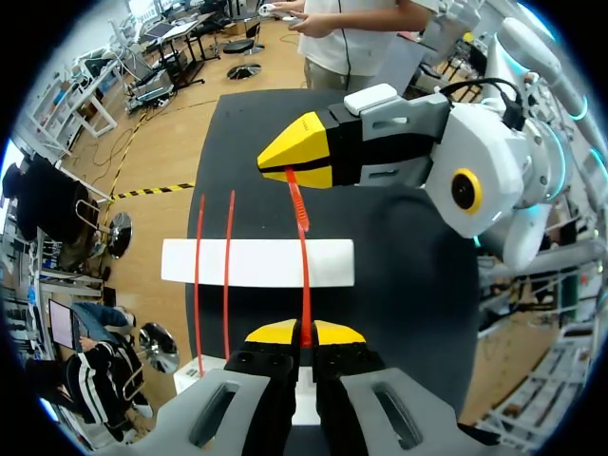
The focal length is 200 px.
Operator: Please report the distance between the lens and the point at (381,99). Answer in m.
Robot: 0.090
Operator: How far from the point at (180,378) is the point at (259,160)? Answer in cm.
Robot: 32.0
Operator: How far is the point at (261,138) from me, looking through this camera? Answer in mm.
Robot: 421
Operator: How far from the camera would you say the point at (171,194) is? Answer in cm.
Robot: 117.6
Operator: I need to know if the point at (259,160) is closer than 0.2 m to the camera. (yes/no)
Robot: yes
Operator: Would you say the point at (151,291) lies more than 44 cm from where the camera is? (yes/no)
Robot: yes
